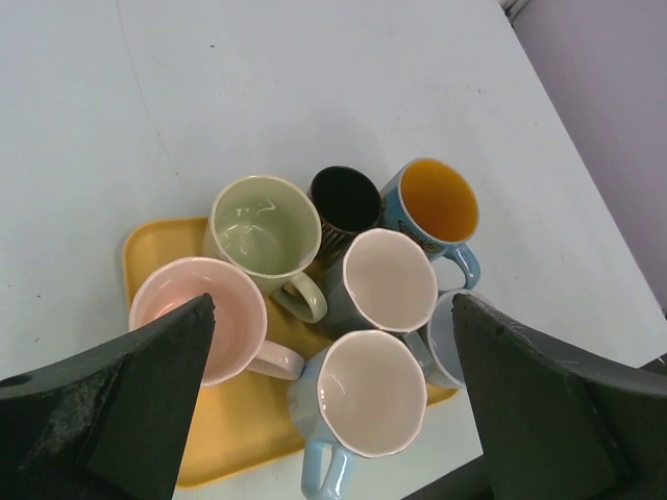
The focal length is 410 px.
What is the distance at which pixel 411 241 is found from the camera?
332 mm

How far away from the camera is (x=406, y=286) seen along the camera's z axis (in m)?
0.332

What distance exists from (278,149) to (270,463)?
0.312m

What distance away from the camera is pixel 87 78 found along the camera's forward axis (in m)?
0.396

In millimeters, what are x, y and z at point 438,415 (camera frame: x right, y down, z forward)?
(103, 164, 411)

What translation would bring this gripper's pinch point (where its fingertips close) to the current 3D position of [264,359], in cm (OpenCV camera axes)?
(-4.9, 5.7, 13.6)

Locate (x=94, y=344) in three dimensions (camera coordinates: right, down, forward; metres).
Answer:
(-0.191, 0.072, 0.317)

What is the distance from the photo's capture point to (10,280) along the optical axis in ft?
1.020

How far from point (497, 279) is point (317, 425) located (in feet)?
1.096

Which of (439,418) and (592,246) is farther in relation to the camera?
(592,246)

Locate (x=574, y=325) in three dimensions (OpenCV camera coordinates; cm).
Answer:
(31.5, 9.6, 53.6)

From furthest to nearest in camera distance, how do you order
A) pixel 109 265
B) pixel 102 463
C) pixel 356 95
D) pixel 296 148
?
pixel 356 95
pixel 296 148
pixel 109 265
pixel 102 463

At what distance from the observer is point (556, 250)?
57.6cm

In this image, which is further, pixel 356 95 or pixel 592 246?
pixel 592 246

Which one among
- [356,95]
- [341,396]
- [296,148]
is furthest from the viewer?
[356,95]

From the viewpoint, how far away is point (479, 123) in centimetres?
61.6

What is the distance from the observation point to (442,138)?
0.569 metres

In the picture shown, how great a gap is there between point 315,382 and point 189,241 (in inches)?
7.51

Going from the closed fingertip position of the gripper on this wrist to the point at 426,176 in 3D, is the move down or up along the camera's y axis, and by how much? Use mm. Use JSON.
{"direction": "up", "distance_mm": 90}

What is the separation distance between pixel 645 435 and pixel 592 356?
0.115 ft

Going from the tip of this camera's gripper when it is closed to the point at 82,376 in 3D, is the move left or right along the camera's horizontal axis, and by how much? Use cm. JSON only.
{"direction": "left", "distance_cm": 4.7}

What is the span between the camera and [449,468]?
1.297ft

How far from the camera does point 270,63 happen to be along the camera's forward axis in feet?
1.629

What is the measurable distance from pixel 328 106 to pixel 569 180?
0.418 meters

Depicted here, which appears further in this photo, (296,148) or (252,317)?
(296,148)

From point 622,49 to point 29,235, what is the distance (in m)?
0.869

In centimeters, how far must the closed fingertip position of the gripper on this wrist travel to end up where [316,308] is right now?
17.0
